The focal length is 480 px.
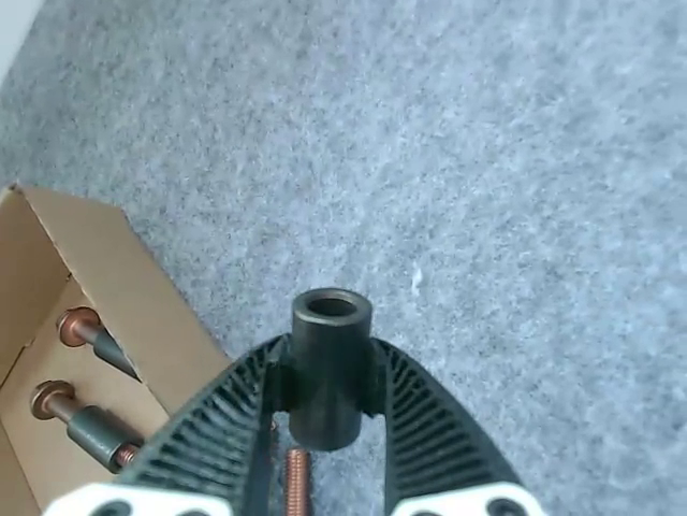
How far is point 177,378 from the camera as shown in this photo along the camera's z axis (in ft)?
0.601

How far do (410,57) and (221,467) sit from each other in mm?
165

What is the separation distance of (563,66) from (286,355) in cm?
13.4

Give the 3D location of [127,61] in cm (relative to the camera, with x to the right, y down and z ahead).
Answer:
(-12.7, -11.0, 27.1)

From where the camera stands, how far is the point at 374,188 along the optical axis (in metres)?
0.194

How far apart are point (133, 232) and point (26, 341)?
99 mm

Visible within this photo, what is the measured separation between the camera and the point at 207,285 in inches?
8.96

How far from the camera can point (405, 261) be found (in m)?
0.184

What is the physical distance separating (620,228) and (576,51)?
62 mm

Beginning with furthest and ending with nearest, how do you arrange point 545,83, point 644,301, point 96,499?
point 545,83, point 644,301, point 96,499

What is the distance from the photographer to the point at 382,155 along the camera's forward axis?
7.61 inches

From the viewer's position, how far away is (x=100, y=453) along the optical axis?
22.0 centimetres

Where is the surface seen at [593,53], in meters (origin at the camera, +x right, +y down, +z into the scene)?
(0.079, -0.068, 0.162)

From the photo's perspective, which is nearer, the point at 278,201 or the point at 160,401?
the point at 160,401

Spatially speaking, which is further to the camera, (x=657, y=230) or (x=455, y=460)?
(x=657, y=230)

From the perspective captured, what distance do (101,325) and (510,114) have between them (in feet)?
0.697

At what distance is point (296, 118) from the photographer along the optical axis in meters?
0.214

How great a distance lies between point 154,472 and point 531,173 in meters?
0.143

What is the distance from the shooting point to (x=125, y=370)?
0.225m

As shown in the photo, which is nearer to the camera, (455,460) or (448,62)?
(455,460)

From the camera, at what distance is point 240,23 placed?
0.235 meters

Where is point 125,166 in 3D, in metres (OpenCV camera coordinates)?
(-0.125, -0.050, 0.264)

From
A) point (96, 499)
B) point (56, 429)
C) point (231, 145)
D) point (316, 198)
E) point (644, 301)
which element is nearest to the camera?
point (96, 499)
